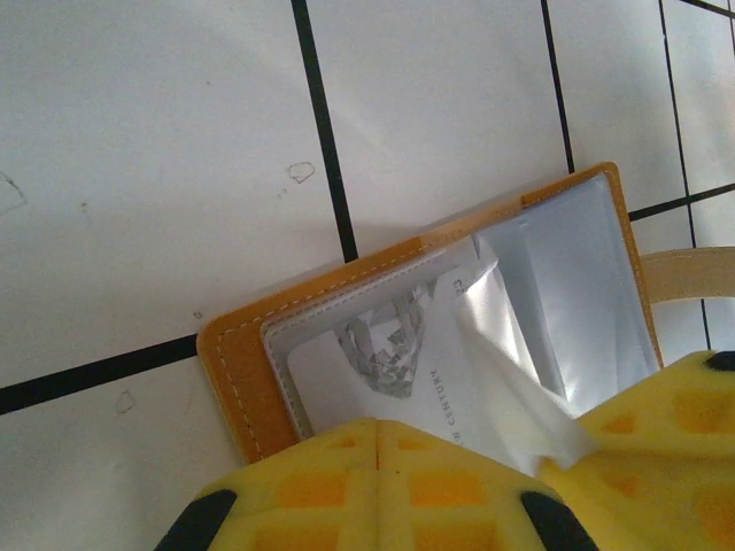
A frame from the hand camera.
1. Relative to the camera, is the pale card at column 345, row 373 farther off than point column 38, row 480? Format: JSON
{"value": true}
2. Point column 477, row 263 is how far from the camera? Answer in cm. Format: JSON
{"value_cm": 12.0}
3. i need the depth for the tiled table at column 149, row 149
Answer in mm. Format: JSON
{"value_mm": 81}
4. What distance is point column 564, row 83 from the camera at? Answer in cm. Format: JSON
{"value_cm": 16.0}
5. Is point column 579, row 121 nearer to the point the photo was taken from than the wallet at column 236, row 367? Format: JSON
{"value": false}
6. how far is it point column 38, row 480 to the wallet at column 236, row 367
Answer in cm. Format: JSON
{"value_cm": 3.4}
